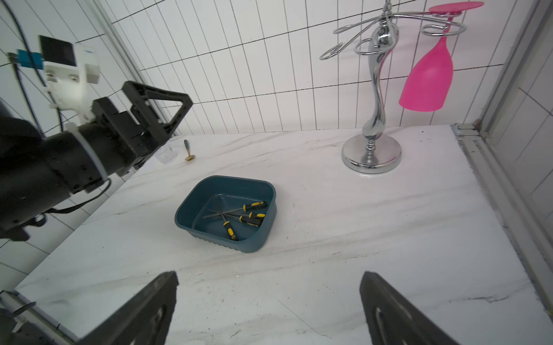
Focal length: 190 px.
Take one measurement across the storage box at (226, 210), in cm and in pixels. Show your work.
Real span ~ 17.0 cm
Edge pixels: (216, 243), (237, 177)
Apparent span = sqrt((237 - 216)**2 + (243 - 177)**2) = 69 px
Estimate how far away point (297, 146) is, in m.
0.672
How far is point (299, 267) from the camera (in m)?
0.386
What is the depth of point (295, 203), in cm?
49.9
